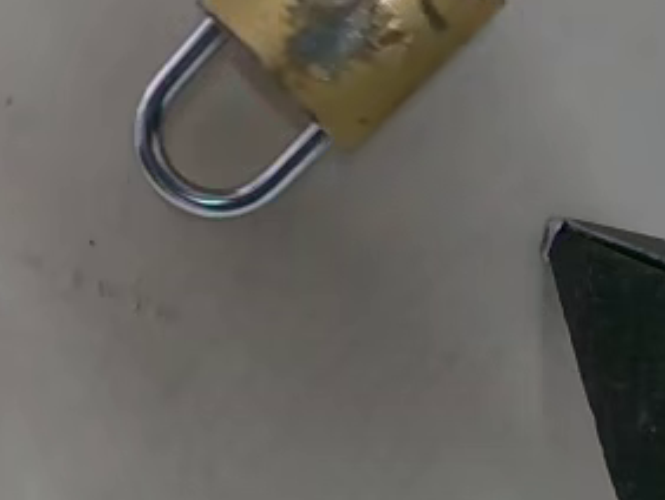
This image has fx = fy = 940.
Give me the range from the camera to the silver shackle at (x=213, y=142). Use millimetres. It's roughly 105mm from the lens.
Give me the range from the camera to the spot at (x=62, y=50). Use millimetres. It's roughly 98mm from the lens.
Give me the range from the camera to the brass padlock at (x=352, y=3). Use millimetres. It's roughly 96mm from the lens.
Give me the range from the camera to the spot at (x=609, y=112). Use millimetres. It's roughly 109mm from the lens.
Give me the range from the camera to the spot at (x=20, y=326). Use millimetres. It's roughly 106mm from the lens.
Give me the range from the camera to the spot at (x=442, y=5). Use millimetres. It's roughly 96mm from the lens.
